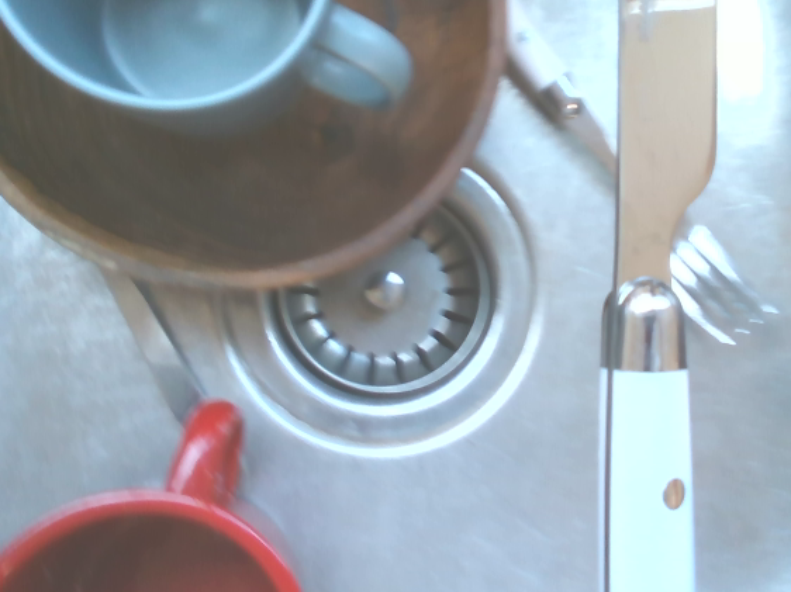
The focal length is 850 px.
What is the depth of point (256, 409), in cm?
30.8
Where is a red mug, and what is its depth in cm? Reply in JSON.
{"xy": [176, 539], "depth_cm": 29.9}
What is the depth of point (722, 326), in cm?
32.6
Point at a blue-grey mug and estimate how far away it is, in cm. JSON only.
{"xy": [194, 23], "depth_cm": 29.3}
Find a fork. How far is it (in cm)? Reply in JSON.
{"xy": [721, 303], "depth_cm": 32.6}
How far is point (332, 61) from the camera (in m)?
0.27
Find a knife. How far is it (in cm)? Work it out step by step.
Position in the image: (176, 381)
Edge pixels: (139, 348), (169, 333)
Size in pixels = √((169 − 139)² + (348 − 333)²) = 34 px
Real size ≈ 1.2 cm
Distance = focal length × real size / size in pixels = 850 × 1.2 / 34 = 30.0 cm
